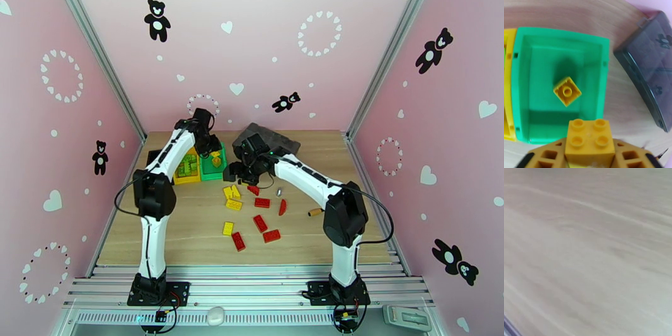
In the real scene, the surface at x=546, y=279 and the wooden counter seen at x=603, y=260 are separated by 130 mm, point to point.
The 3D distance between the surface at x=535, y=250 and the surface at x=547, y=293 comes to 69 mm.
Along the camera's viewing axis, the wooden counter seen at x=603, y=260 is 314 mm out.
